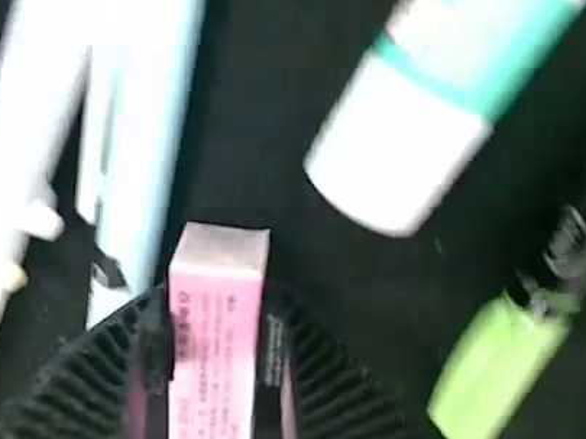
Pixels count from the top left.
Compute the depth of the pink eraser at (214,433) in camera coordinates. [inches]
=> 5.3 inches.
What's the distance from my viewpoint to the spot at pixel (64,162)? [inches]
=> 4.9 inches.
Work out whether the green-capped marker at (518,361) or the spot at pixel (298,358) is the more distant one.
=> The green-capped marker at (518,361).
Please report the distance between the lens and the spot at pixel (9,73). [inches]
=> 4.3 inches.
